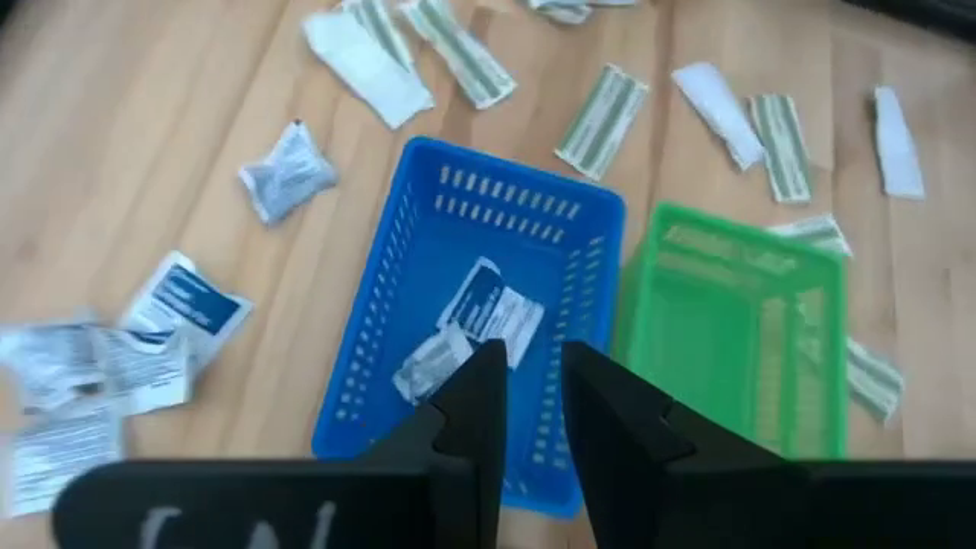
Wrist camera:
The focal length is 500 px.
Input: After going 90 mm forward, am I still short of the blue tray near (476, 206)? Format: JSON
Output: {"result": true}
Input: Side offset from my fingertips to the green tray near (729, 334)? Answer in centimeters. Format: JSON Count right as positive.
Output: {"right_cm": 13.4}
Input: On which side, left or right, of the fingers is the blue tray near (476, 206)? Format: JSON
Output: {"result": "left"}
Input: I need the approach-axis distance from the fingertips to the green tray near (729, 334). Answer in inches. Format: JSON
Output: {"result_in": 6.9}
